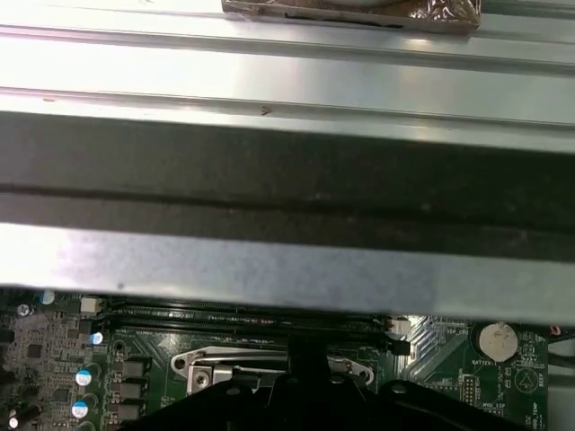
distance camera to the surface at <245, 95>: 22 centimeters
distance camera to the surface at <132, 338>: 18 centimeters
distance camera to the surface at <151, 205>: 4 centimeters
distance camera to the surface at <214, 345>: 18 centimeters
